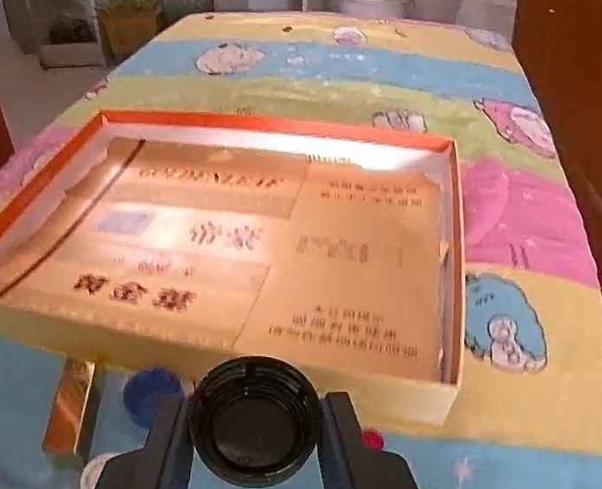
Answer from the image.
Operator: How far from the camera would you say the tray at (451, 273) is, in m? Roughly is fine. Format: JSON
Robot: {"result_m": 0.31}
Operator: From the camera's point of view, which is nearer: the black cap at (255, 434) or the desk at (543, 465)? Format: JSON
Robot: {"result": "black cap"}
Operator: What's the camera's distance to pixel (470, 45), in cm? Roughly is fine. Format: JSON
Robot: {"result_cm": 67}
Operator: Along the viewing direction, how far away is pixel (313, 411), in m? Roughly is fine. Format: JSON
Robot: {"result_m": 0.12}
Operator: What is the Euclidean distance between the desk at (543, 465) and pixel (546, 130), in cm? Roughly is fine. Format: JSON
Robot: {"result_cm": 37}
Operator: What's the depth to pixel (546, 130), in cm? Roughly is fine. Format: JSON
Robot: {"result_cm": 50}
